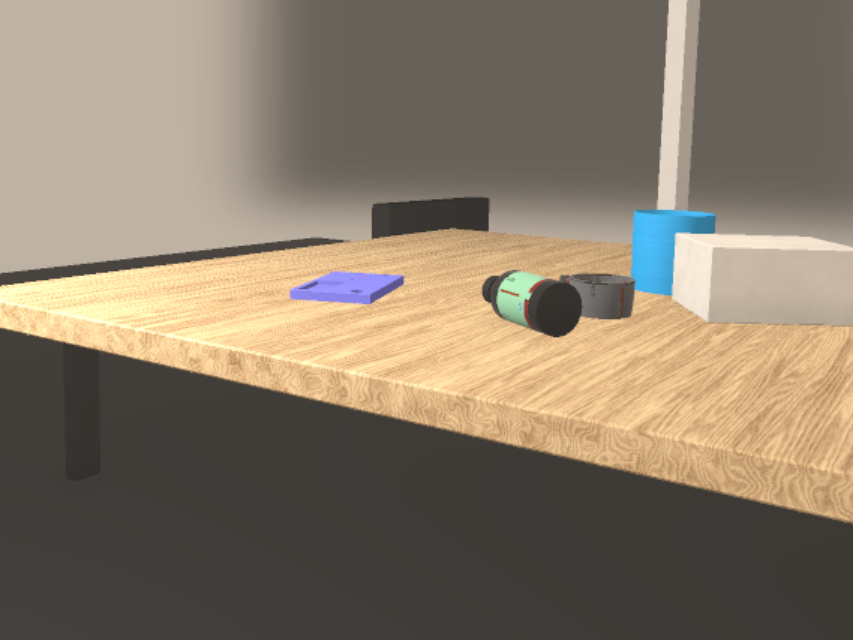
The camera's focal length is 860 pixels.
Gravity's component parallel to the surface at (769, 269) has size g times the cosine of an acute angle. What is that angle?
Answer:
0°
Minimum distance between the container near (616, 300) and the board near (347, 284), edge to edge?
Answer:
21.3cm
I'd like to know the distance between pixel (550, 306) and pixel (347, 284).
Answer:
29.8cm
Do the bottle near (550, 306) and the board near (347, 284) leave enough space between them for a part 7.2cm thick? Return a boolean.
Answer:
true
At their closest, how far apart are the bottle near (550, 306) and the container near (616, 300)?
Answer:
5.2cm
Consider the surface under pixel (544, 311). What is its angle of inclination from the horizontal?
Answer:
90°
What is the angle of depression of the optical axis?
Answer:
12°
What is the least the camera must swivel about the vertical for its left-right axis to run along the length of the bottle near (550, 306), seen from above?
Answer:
63°
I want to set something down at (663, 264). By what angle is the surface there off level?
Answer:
89°
